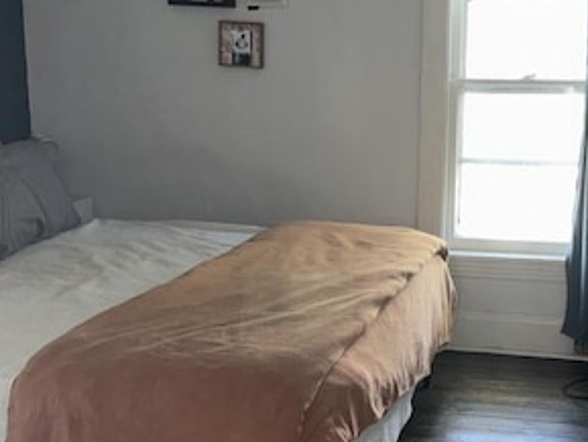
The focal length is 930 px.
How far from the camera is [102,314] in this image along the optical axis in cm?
270

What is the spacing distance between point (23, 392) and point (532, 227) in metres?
2.61

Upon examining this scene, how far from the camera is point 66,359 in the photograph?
2346mm

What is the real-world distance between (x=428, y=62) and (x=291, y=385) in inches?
92.4

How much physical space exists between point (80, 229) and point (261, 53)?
118cm

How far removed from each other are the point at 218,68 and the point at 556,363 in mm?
2094

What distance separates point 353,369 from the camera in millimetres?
2312

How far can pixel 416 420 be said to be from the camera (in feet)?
11.4

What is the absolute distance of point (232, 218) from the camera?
4.59m

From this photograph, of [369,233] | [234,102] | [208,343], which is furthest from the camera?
[234,102]

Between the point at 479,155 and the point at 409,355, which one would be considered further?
the point at 479,155

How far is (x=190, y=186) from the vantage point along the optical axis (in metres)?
4.63

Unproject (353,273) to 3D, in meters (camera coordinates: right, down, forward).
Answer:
(0.20, 0.18, 3.09)

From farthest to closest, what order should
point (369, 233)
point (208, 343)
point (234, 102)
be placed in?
point (234, 102) > point (369, 233) > point (208, 343)

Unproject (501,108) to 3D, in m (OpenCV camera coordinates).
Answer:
(0.95, -0.51, 4.18)

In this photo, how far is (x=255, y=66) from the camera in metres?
4.41

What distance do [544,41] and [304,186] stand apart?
130 centimetres

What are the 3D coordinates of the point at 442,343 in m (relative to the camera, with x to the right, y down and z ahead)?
(0.58, 0.48, 3.55)

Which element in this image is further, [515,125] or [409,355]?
[515,125]

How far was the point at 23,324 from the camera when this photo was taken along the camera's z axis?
2682 millimetres

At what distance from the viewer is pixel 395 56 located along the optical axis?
421 cm

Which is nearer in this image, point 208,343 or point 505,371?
point 208,343

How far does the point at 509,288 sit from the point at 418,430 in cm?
109
